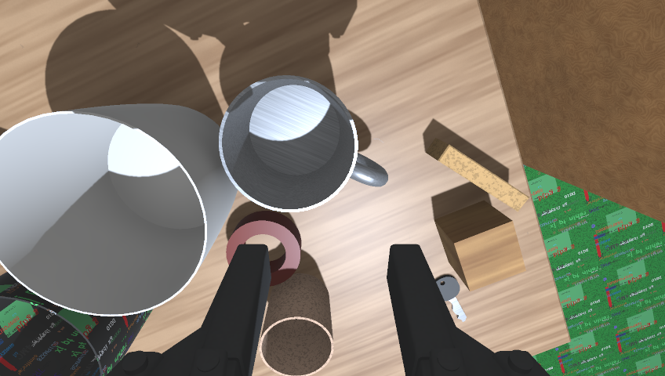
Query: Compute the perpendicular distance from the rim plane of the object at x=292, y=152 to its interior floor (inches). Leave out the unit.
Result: 2.2
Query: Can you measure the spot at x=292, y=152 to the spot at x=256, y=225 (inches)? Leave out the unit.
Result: 2.2
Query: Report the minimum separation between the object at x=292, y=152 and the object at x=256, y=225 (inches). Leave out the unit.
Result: 1.2
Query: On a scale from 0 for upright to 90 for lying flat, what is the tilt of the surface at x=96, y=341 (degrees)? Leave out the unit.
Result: 1
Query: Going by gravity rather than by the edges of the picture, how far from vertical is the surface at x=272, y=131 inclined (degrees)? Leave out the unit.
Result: 90
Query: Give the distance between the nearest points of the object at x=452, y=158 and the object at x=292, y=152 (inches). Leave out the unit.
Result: 1.4
